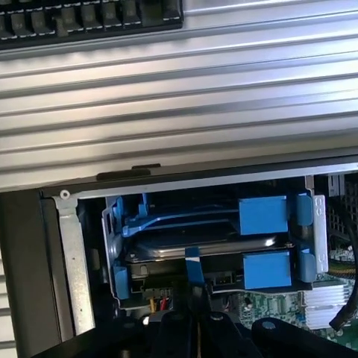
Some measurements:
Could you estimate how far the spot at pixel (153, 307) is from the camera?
Somewhere near 16.3 cm.
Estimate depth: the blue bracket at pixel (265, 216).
The camera is 16.5 cm from the blue bracket at pixel (265, 216).
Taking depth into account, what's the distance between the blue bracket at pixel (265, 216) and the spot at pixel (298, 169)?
3.2 cm or so.
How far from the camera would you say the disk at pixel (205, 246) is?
That's 17.3 cm.
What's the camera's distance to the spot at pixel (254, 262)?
Approximately 16.6 cm.
